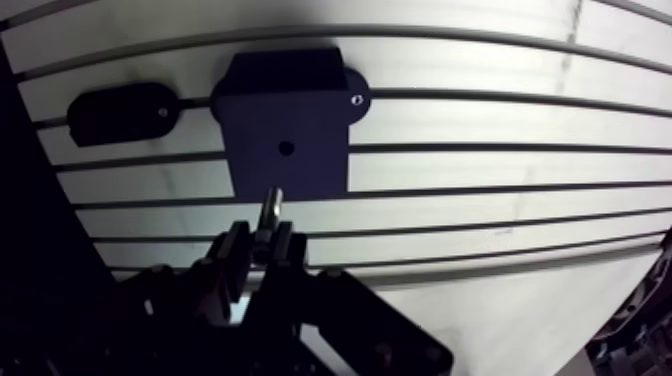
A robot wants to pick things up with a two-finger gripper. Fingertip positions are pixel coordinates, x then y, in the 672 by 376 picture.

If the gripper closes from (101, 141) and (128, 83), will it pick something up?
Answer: No

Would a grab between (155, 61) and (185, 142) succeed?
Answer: No

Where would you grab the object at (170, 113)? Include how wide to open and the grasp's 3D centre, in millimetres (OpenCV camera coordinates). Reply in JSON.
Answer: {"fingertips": [[107, 73], [135, 150]], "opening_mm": 73, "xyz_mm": [-169, -68, 269]}

